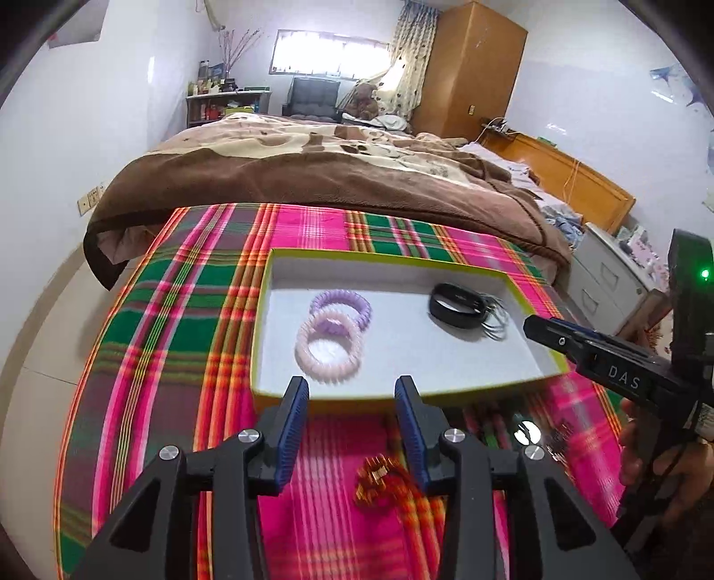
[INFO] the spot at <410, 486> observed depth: 5.9 in
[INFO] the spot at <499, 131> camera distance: 61.5 in
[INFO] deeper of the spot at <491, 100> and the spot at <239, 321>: the spot at <491, 100>
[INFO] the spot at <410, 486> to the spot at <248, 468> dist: 5.0 in
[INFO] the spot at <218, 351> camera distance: 7.6 in
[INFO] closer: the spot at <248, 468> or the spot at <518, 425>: the spot at <248, 468>
